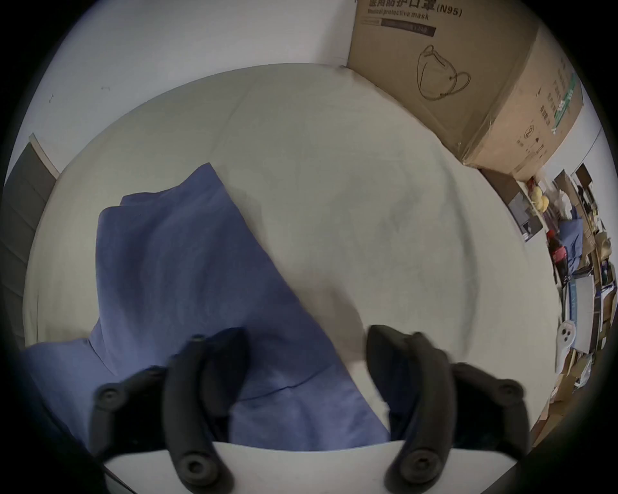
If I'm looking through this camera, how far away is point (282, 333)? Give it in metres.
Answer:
Its depth is about 0.101 m.
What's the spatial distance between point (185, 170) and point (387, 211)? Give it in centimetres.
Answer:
They're about 20.1 cm apart.
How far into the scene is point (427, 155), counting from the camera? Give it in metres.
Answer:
It's roughly 0.198 m from the lens.
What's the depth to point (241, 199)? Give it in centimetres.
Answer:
Somewhere near 14.0 cm.
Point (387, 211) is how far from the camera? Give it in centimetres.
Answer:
Looks like 14.7 cm.
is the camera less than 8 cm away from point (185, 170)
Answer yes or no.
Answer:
No.
